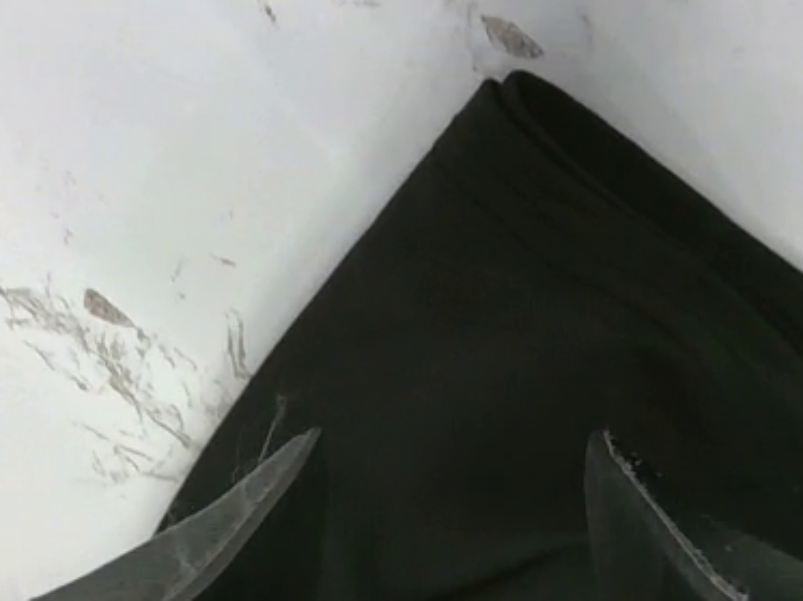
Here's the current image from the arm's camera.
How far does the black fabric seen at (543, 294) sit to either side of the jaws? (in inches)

Maybe 0.8 in to the right.

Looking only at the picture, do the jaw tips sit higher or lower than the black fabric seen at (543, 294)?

In the picture, the jaw tips appear lower than the black fabric seen at (543, 294).

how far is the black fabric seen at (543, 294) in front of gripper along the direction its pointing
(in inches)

1.8 in from the fingertips.

